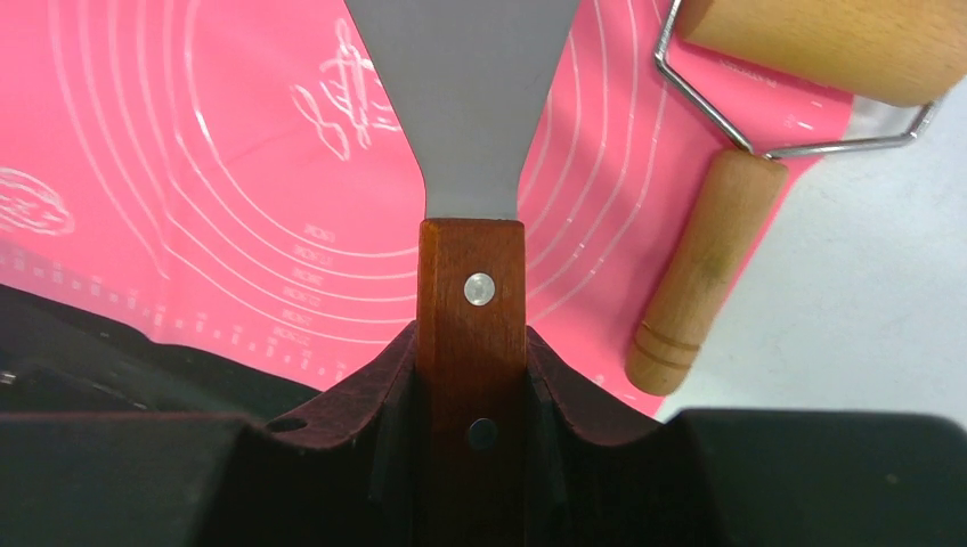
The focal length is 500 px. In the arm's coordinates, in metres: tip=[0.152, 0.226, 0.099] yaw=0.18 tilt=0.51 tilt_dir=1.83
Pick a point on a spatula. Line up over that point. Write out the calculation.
Spatula: at (464, 54)
Going straight down, the gripper lands at: (469, 333)
Offset right in the picture ≈ 0.001 m
Offset up in the picture ≈ 0.077 m
Picture right, in the arm's axes = (cos(yaw), sin(yaw)) = (cos(0.18), sin(0.18)) = (0.984, 0.179)
Picture up, in the arm's axes = (-sin(yaw), cos(yaw)) = (-0.179, 0.984)
Move = offset right × picture right + offset up × picture up = 0.001 × (0.984, 0.179) + 0.077 × (-0.179, 0.984) = (-0.013, 0.076) m
Goal = tip + move = (0.152, 0.226) + (-0.013, 0.076) = (0.139, 0.302) m
Length of the move = √((-0.013)² + 0.076²) = 0.077 m
Lined up to begin with (within 0.02 m)? 0.077 ≥ 0.02, so no
